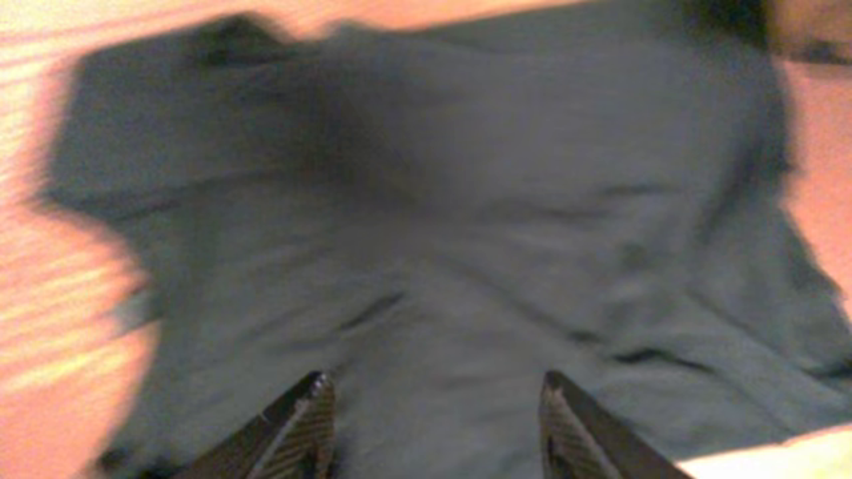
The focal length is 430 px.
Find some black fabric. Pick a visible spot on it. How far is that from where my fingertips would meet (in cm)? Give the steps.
Where the fingertips would meet: at (425, 393), depth ≈ 9.5 cm
Black fabric: at (439, 212), depth ≈ 28.3 cm
Forward = object depth - fingertip depth = 28.3 - 9.5 = 18.8 cm
Right of the fingertips ≈ 0.8 cm
Down from the fingertips ≈ -5.2 cm
Straight-line distance = sqrt(forward^2 + right^2 + down^2) = sqrt(18.8^2 + 0.8^2 + (-5.2)^2) = 19.5 cm
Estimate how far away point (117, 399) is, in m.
0.253
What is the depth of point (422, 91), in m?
0.294
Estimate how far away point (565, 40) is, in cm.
30.7
